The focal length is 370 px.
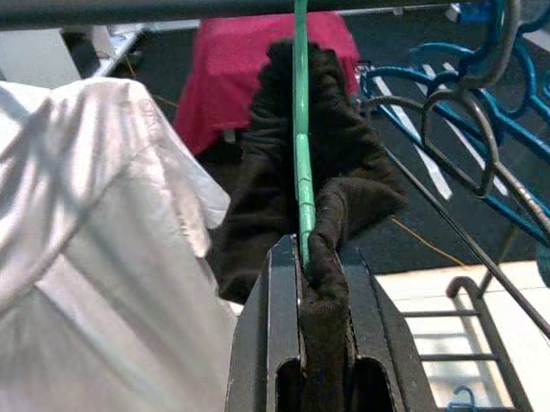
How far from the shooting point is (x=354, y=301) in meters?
0.07

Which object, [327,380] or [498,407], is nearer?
[327,380]

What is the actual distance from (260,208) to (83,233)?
248mm

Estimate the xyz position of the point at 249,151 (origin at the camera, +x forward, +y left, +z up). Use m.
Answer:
(0.157, 0.011, 0.024)

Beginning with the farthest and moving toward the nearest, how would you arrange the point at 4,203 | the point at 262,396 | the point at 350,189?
the point at 4,203 > the point at 350,189 > the point at 262,396

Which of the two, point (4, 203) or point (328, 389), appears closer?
point (328, 389)

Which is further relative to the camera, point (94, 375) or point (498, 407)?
point (498, 407)

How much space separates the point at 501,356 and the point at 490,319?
4.33 inches

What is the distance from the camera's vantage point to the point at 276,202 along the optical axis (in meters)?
0.15

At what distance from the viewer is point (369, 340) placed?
6.8 centimetres

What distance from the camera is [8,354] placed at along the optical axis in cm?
27.4

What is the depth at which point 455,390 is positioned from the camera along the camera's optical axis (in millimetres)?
910

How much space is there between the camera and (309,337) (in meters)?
0.07

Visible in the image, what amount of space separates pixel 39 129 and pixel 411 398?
0.33 meters

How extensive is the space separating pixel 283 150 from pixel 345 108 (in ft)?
0.10

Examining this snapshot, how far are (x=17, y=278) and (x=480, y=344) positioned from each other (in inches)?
42.77

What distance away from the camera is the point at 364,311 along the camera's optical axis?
7.4 centimetres

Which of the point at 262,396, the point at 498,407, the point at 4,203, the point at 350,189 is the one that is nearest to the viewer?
the point at 262,396

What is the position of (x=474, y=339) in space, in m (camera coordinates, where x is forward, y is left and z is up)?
(0.999, -0.551, -0.368)

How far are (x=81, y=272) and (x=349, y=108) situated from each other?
0.29 metres

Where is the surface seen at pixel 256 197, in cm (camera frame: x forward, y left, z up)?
(14.7, 0.7, 0.4)

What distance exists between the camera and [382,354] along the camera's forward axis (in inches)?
2.62

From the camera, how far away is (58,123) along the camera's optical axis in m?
0.31
